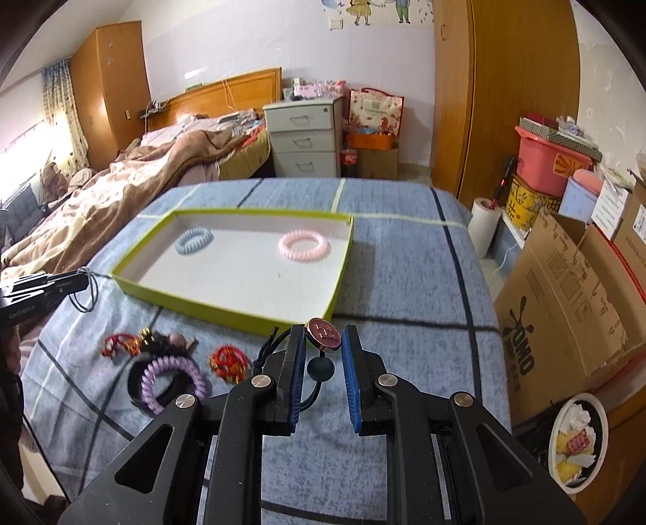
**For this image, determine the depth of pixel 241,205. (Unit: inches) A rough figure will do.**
15 in

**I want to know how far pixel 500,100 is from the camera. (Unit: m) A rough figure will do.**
0.58 m

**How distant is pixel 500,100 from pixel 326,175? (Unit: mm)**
1048 mm

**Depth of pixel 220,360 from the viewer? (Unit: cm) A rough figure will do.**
18 cm

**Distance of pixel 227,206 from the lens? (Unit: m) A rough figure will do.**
0.38 m

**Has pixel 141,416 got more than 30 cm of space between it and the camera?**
No

